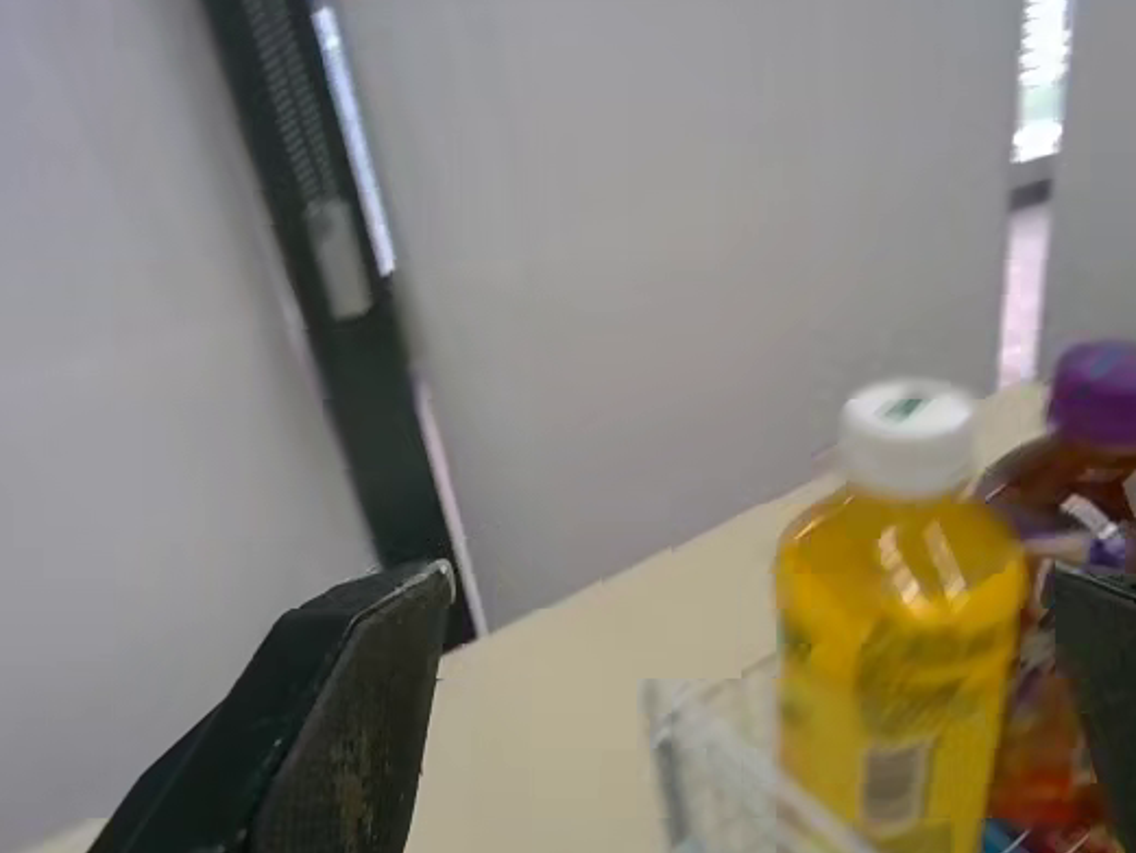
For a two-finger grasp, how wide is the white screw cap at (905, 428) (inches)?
Best guess: 1.2 inches.
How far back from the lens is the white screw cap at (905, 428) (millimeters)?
Roughly 196 millimeters.
